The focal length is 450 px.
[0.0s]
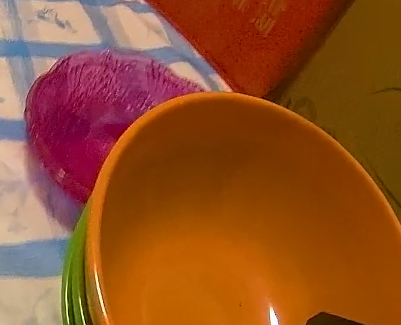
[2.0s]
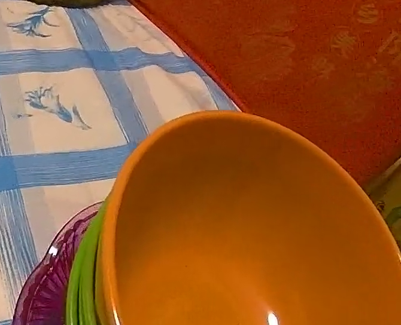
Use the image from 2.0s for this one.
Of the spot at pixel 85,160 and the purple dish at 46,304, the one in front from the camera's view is the purple dish at 46,304.
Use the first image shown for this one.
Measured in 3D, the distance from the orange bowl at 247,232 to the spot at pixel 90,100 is 22.8 cm.
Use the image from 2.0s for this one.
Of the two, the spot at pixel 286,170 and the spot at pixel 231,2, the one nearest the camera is the spot at pixel 286,170.
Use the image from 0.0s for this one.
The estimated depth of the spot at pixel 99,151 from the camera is 36.9 cm.
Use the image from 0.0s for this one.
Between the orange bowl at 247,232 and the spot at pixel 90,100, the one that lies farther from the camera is the spot at pixel 90,100.
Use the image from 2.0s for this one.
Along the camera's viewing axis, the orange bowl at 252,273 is 20.5 cm out.
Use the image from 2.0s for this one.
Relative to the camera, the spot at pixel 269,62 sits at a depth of 38.6 cm.
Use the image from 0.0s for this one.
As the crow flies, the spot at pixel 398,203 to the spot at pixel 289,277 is 25.8 cm.
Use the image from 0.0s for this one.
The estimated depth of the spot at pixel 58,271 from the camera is 28.8 cm.
